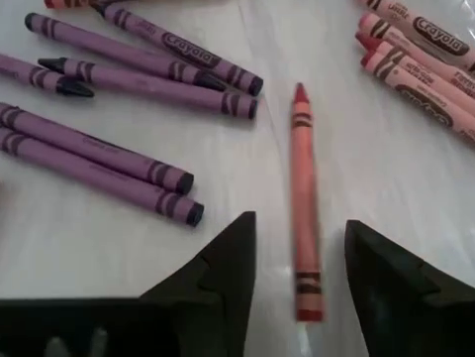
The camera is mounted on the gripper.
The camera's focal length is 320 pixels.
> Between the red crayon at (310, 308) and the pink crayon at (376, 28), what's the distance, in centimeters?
12.1
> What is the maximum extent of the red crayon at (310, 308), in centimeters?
9.2
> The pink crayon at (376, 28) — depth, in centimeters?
14.2
